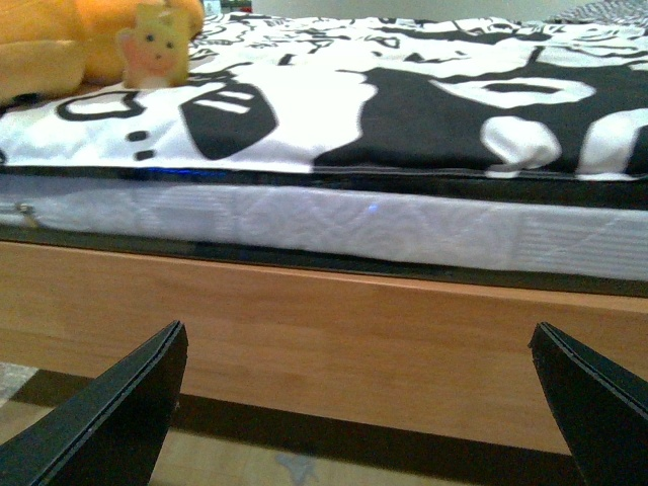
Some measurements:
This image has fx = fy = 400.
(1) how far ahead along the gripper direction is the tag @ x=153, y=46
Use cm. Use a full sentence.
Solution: Moving straight along its axis, the tool tip reaches the level of the tag @ x=153, y=46 after 28.2 centimeters.
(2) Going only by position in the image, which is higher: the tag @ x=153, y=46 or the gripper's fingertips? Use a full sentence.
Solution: In the image, the tag @ x=153, y=46 appears higher than the gripper's fingertips.
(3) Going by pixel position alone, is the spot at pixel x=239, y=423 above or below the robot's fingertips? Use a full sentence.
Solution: In the picture, the spot at pixel x=239, y=423 is below the robot's fingertips.
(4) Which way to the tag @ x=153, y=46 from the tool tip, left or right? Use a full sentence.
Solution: With respect to the fingers, the tag @ x=153, y=46 is located on the left.
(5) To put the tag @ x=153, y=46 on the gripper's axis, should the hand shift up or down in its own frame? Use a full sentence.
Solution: For pointing at the tag @ x=153, y=46, the required vertical shift in the gripper frame is up.
